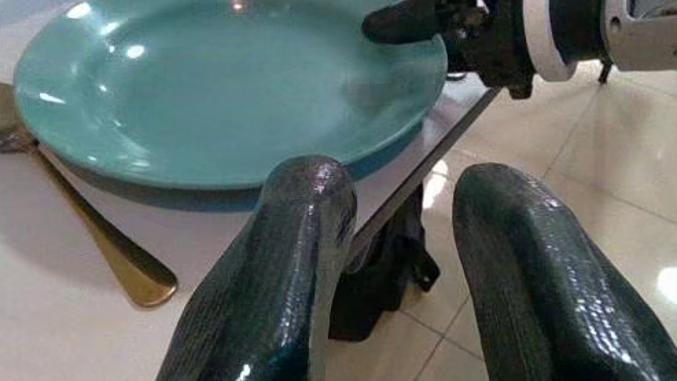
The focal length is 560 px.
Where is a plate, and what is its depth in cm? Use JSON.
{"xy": [190, 80], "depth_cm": 31.9}
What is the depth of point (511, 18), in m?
0.265
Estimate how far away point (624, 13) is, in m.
0.235
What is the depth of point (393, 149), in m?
0.277
